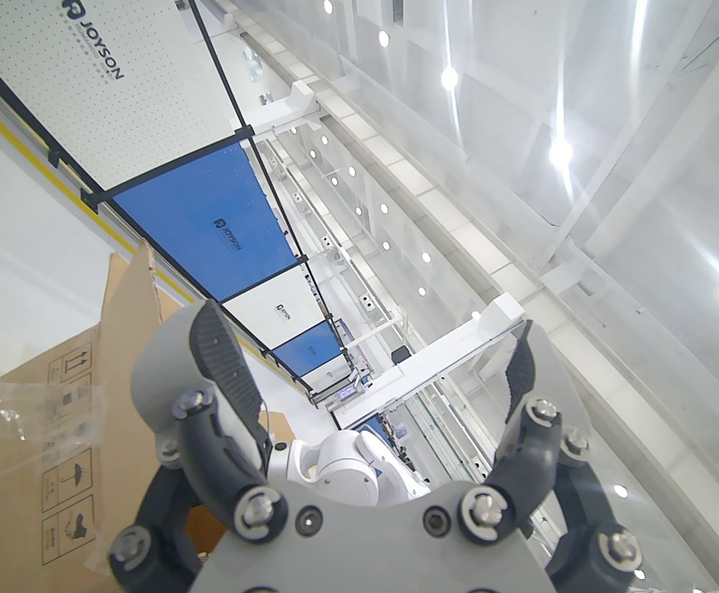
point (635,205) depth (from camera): 5.82 metres
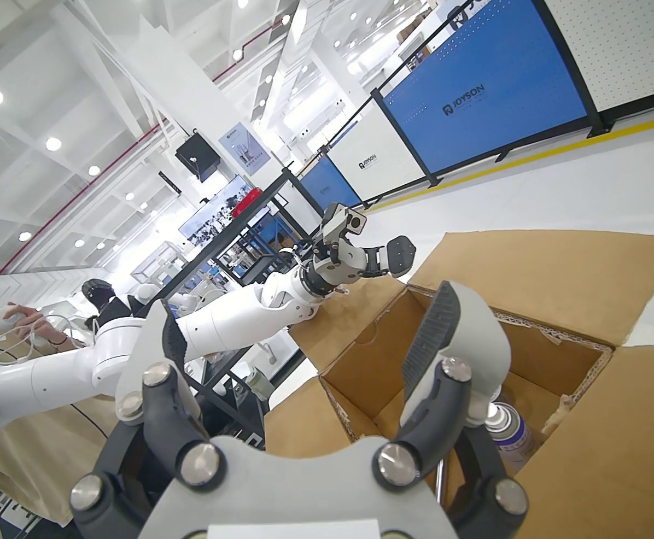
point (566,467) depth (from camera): 0.18 metres
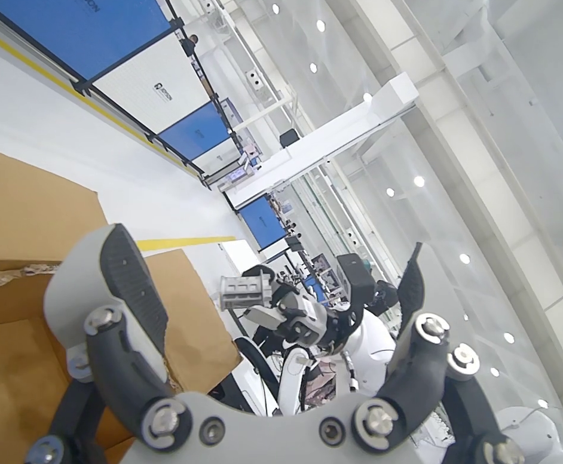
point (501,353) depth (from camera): 8.55 metres
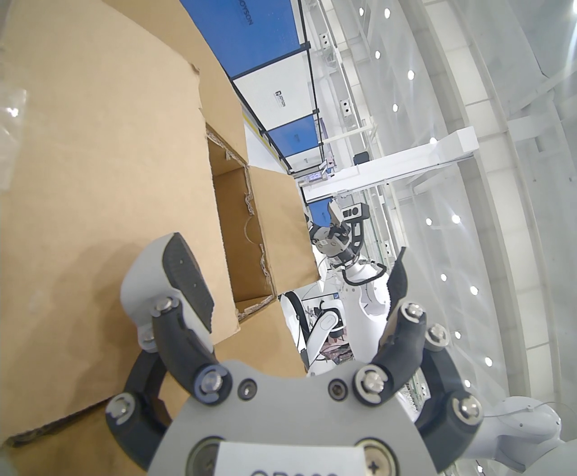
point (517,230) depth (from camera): 6.13 metres
